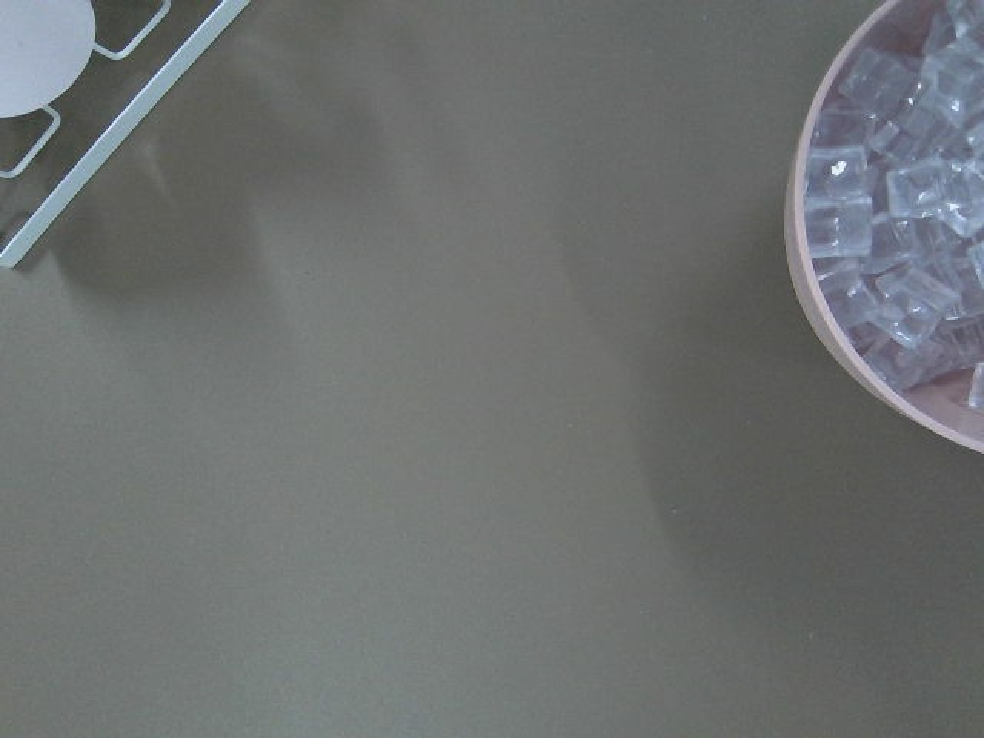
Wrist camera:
I'm about to grab the ice seen at [838, 223]. How wide is it?
[A] 0.012 m [B] 0.027 m

[B] 0.027 m

distance camera the ice seen at [838, 223]
[A] 0.133 m [B] 0.280 m

[B] 0.280 m

